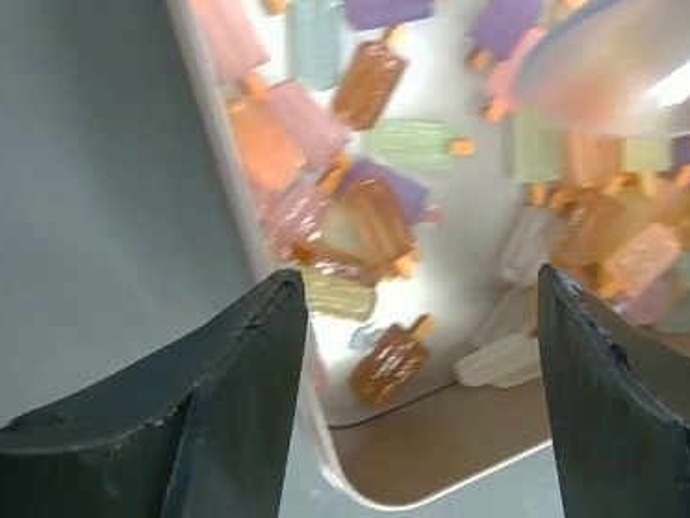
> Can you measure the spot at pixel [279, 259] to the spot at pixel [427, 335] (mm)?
roughly 57 mm
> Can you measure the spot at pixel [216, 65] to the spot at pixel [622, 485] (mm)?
roughly 165 mm
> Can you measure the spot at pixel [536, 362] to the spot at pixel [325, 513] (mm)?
roughly 86 mm
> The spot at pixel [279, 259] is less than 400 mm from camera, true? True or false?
true
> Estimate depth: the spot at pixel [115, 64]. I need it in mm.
roughly 205 mm
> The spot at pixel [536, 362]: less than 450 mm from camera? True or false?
true
